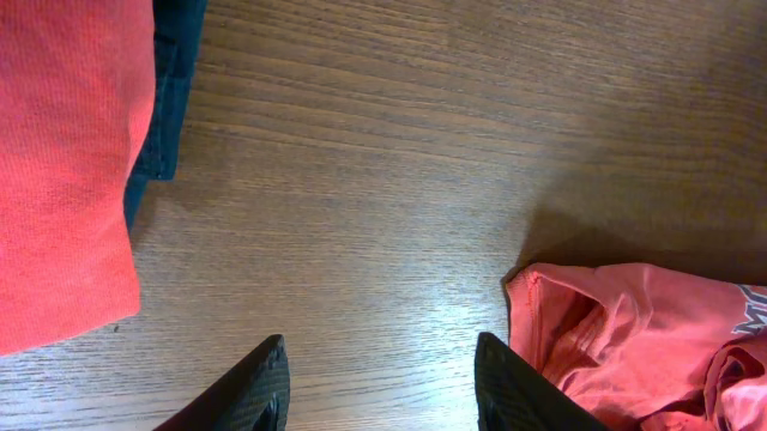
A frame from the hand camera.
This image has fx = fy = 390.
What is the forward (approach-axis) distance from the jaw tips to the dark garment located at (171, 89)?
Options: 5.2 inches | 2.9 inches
2.9 inches
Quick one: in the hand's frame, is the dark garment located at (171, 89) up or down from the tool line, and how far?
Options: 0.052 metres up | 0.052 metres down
0.052 metres up
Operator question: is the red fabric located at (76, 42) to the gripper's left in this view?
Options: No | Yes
Yes
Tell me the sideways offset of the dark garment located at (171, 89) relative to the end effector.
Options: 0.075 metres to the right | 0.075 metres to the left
0.075 metres to the left
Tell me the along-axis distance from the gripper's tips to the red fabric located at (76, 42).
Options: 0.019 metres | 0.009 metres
0.019 metres
